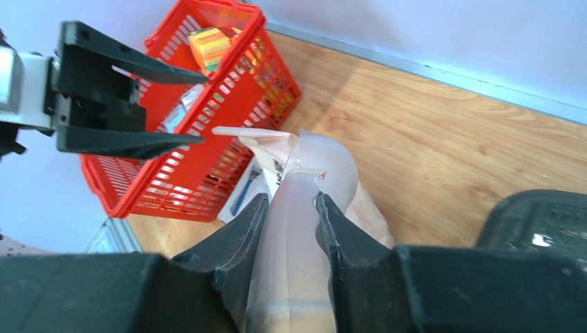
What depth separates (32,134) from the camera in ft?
2.312

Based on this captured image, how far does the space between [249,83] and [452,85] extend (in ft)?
1.236

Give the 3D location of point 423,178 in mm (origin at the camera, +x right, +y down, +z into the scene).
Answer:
(226, 23, 501)

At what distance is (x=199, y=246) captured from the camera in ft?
0.274

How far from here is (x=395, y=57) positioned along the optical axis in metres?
0.632

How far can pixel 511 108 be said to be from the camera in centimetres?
47.2

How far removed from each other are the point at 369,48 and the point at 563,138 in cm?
39.9

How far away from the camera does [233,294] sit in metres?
0.072

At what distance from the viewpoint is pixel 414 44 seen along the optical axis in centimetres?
56.4

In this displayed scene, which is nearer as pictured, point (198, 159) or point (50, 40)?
point (198, 159)

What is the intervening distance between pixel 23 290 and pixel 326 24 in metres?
0.774

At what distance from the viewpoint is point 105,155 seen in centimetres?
27.8

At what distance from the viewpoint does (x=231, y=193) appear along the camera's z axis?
2.273 feet

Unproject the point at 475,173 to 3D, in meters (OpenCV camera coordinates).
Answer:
(0.291, 0.014, 0.464)

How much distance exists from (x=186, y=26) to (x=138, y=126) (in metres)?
0.493

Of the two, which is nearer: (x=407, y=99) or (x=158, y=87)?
(x=407, y=99)

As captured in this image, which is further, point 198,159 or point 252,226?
point 198,159

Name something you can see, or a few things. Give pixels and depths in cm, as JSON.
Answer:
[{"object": "translucent scoop", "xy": [315, 166], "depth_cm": 17.4}]
